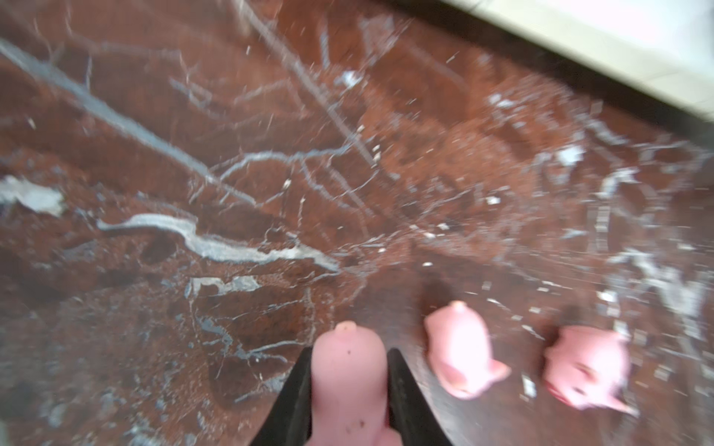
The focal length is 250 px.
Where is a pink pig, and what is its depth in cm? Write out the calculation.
Pixel: (465, 367)
Edge pixels: (431, 367), (488, 336)
Span in pixels = √((488 − 431)² + (367 − 336)²) = 65 px
Actual span ≈ 3.5 cm
Depth = focal length × actual span / span in pixels = 250 × 3.5 / 65 = 13.5 cm
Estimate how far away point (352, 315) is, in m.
0.146
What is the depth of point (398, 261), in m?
0.156
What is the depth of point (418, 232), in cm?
16.0
